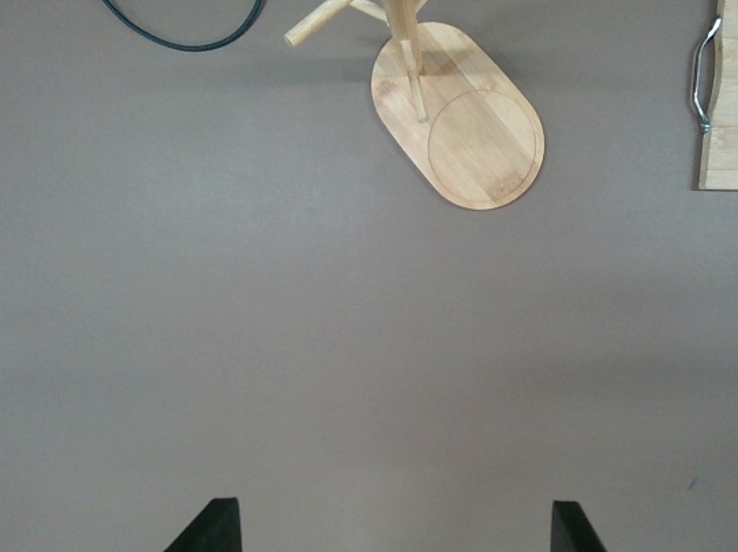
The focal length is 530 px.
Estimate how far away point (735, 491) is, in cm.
66.5
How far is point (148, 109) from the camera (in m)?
0.599
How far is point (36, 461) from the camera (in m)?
0.682
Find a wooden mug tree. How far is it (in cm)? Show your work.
Location: (453, 111)
Opposite edges: (389, 129), (474, 43)
Apparent size = √((474 - 389)² + (129 - 43)²) = 121 px
Physical size ≈ 12.9 cm
Distance from the camera = focal length × physical size / apparent size = 530 × 12.9 / 121 = 56.5 cm
